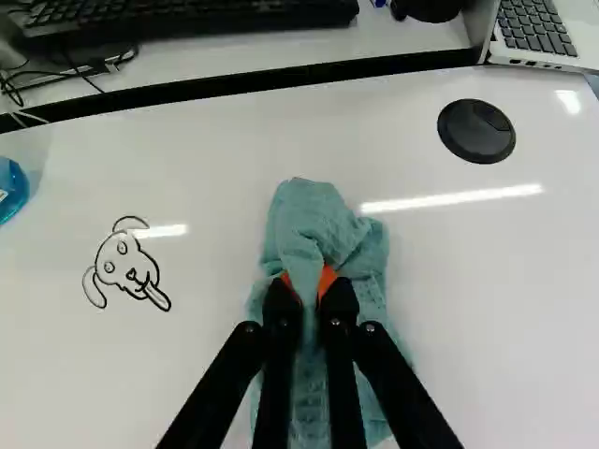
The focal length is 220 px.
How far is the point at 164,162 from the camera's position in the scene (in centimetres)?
24.9

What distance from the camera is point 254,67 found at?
27.8cm

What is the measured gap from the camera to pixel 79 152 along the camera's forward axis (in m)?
0.25

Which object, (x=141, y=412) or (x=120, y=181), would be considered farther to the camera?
(x=120, y=181)

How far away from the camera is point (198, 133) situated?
0.845 ft

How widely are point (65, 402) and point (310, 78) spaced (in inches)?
16.62

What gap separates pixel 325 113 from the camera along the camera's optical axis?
0.27 metres

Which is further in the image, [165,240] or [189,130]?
[189,130]

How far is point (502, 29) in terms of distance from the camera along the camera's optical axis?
0.27 meters

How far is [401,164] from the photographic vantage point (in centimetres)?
24.9

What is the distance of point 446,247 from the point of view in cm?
22.4

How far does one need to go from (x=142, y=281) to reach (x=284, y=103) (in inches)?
9.82

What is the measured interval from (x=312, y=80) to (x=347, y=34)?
0.09 metres

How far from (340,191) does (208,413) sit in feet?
0.68

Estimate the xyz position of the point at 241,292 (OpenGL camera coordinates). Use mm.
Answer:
(-63, -56, -213)

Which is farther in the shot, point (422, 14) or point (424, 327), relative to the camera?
point (422, 14)

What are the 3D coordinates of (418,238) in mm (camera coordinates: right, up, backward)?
(113, -6, -227)

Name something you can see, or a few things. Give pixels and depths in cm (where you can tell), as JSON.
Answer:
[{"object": "line-drawn dog", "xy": [127, 267], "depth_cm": 22.0}, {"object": "bottle", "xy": [11, 192]}]
